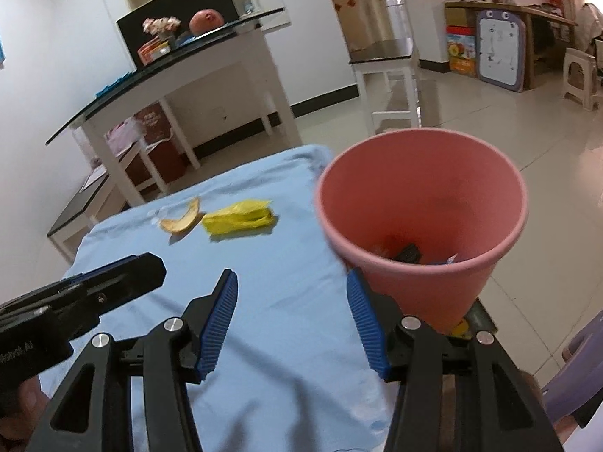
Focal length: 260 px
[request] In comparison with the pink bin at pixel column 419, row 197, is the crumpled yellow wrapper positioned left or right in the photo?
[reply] left
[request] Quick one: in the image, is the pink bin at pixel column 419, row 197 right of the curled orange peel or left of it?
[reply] right
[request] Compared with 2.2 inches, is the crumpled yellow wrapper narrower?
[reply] yes
